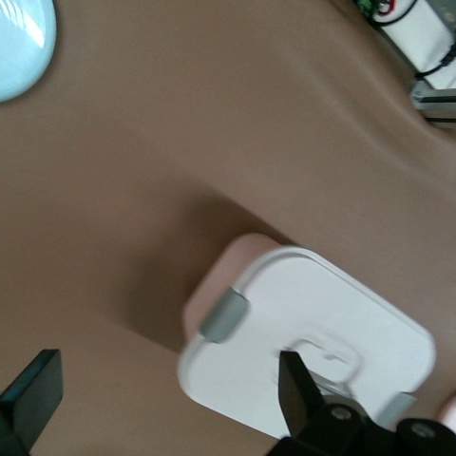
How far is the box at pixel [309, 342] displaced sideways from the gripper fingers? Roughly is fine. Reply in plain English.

Best guess: 155 mm to the right.

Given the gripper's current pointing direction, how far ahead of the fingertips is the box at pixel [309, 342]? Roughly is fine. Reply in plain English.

288 mm from the fingertips.

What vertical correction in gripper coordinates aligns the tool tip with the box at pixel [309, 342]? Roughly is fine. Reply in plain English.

Move the gripper 102 mm down.

